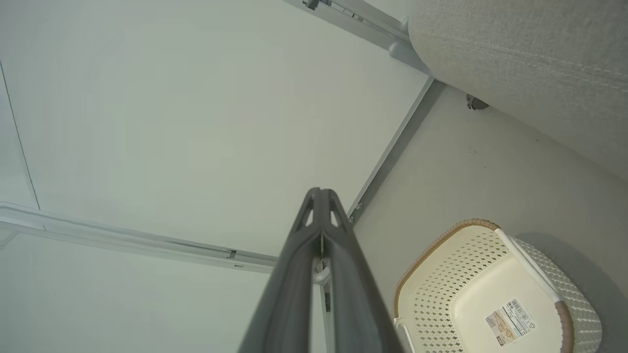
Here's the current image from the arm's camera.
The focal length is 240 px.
The real-world distance between the surface at 231,123 and the surface at 550,205 is approximately eighty centimetres.
The surface at 97,195 appears at a camera distance of eighty-seven centimetres.
Measured from the camera, the surface at 509,320 is forty-two centimetres away.
The z-distance from the camera to the surface at 571,54 is sixteen centimetres.
The surface at 509,320 and the surface at 571,54 are forty-seven centimetres apart.
The straight-line distance between the surface at 485,32 and the surface at 97,195 is one hundred eighteen centimetres.
Out of the surface at 231,123 and the surface at 353,201, the one further from the camera is the surface at 353,201.
